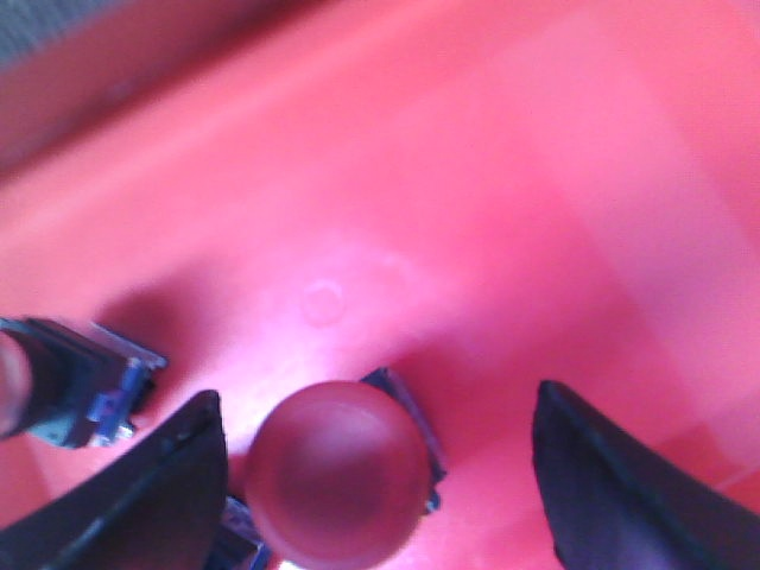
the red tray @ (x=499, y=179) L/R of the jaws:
Right.
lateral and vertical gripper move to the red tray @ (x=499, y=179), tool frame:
38 mm to the right, 30 mm up.
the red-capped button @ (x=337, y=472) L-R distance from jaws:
11 mm to the left.
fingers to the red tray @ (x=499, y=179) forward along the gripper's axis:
99 mm.
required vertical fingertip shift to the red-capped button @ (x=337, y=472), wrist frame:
7 mm down.
